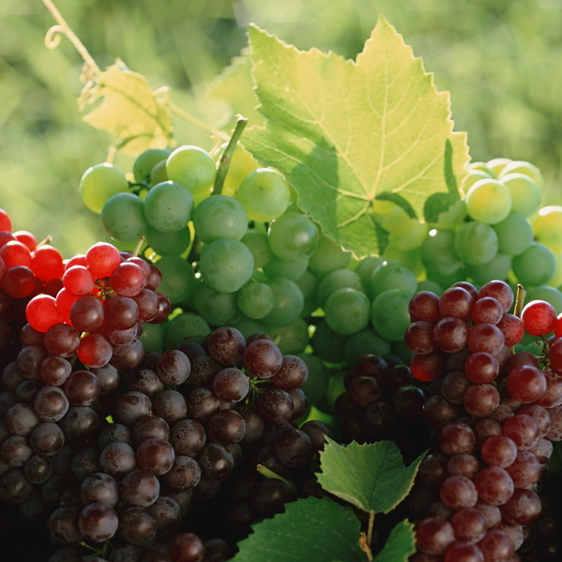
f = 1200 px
Prompt: Would the serrated grape leaf near (353, 130) go between two walls 23 cm apart?
Response: yes

Prompt: depth of the serrated grape leaf near (353, 130)
I need it in cm. A rough figure will do. Reply in plain English.
Response: Estimated at 53 cm.

